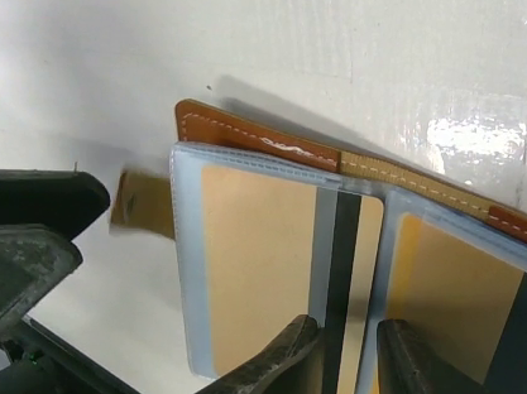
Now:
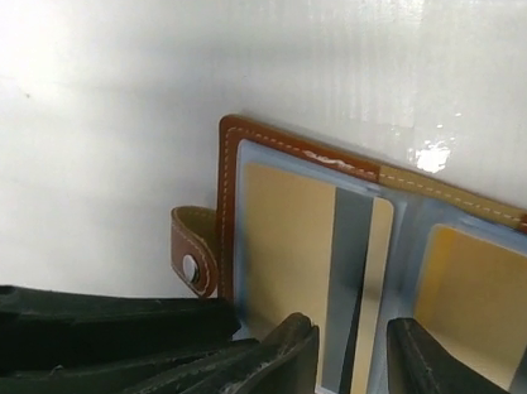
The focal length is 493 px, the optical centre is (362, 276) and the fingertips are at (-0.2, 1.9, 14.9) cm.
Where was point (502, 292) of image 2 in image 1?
[466, 292]
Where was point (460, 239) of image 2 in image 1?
[426, 231]
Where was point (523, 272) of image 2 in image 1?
[487, 272]
